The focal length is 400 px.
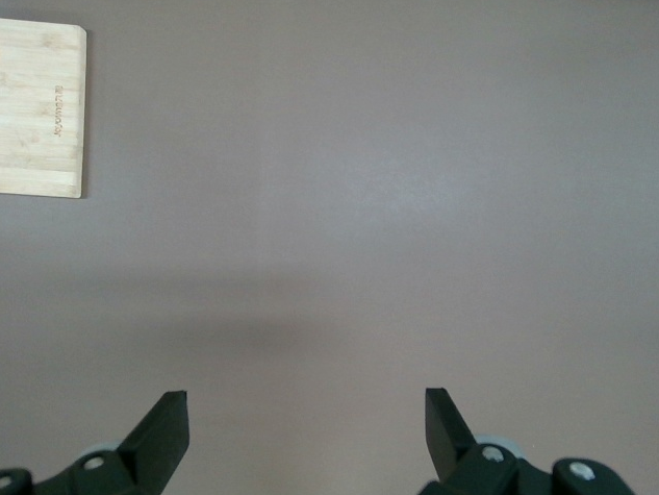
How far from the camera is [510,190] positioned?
589 millimetres

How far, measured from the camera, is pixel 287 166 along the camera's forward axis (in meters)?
0.586

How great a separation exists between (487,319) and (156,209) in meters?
0.517

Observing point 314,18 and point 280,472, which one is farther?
point 280,472

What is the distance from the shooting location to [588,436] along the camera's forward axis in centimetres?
61.1

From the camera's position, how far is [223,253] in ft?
1.948

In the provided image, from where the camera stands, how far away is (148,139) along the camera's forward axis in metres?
0.583

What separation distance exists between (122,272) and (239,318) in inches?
7.32

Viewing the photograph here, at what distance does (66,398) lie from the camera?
605 millimetres

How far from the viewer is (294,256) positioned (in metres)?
0.594

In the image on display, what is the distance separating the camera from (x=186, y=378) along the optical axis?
1.983ft

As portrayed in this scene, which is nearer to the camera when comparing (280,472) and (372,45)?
(372,45)

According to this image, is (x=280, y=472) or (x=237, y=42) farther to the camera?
(x=280, y=472)

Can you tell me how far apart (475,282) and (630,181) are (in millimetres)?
275

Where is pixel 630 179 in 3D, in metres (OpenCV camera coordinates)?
(0.447, -0.101, 0.588)

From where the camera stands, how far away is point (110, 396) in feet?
1.986

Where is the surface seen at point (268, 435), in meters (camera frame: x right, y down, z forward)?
(-0.093, 0.285, 0.610)

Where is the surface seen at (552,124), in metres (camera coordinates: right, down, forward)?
(0.327, -0.180, 0.583)

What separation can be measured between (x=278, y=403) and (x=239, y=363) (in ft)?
0.279

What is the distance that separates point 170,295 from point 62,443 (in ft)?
0.926

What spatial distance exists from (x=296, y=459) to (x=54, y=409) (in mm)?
373
